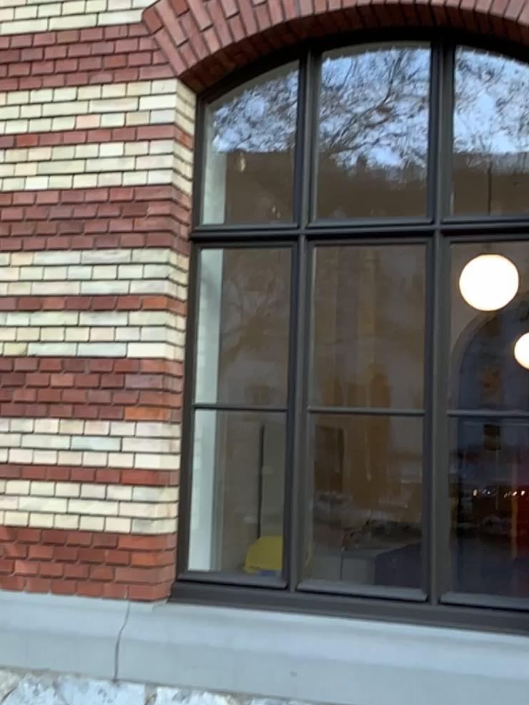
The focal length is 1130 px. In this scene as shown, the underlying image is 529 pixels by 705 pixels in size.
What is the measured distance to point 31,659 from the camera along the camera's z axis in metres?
4.91

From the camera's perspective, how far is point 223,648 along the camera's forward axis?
4.67 metres

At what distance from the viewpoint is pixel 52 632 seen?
4.88 metres

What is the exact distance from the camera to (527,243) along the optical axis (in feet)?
15.6

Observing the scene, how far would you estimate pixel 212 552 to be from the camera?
503 centimetres

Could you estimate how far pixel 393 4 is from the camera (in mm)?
4812

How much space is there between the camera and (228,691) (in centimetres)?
462

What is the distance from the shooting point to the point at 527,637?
14.4 ft

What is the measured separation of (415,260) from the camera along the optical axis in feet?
16.3
